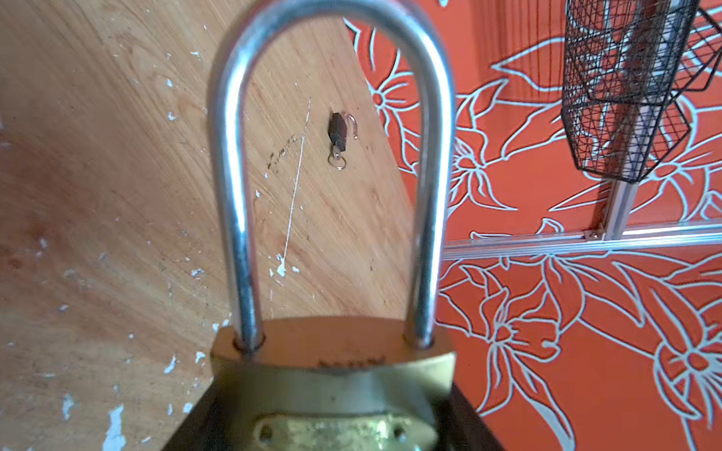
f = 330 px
How much further away from here is the point at (700, 426) than the point at (699, 29), in inches? Digits only.
6.7
What's the depth of the point at (705, 434) in this frame, in inches? Digits only.
23.8
Can you tell how far the point at (559, 162) is from the camera, in inches? Digits only.
26.0
depth of the point at (488, 197)
In inches, please. Digits only.
29.8
the point at (559, 345) further than 60 inches from cam
No
Estimate the camera's range to the point at (721, 205). In inches, please. Digits only.
27.8
